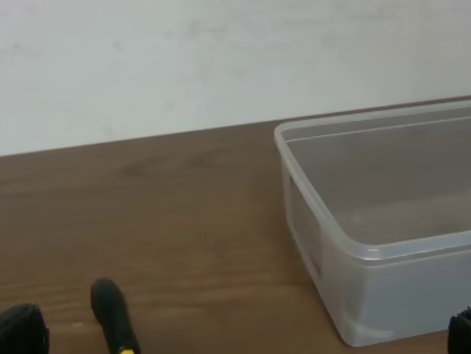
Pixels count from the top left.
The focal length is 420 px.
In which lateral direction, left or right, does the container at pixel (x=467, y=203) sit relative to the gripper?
Right.
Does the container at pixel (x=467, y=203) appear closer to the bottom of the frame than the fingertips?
No.
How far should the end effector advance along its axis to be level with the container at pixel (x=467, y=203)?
Around 29.8 cm.
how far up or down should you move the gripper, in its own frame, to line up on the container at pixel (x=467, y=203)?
Down 13.0 cm.
